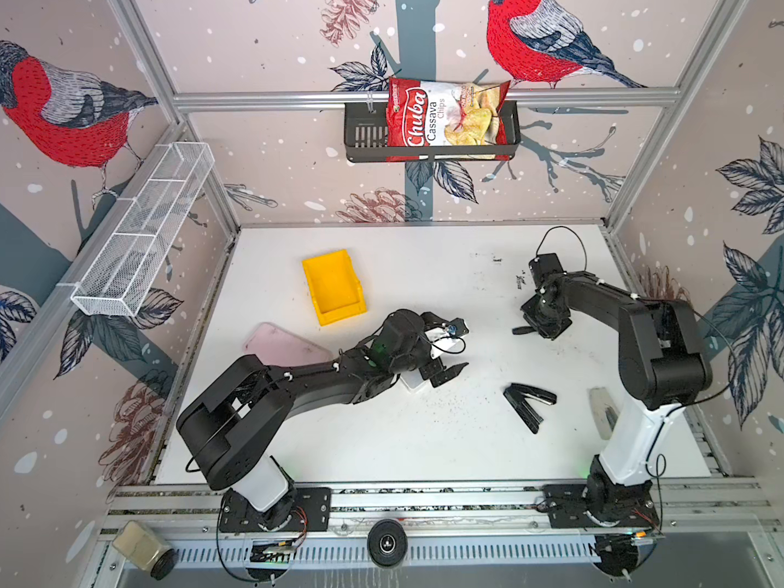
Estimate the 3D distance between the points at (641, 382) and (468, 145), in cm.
58.8
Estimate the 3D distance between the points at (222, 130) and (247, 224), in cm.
32.1
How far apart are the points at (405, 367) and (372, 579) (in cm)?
36.1
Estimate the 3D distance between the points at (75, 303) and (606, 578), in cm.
99.4
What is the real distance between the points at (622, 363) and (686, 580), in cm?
45.8
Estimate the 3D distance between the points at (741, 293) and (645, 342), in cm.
44.7
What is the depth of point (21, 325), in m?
0.592
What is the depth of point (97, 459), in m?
0.734
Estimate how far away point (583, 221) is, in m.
1.279
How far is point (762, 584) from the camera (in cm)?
68.9
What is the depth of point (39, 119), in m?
0.630
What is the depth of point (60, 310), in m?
0.613
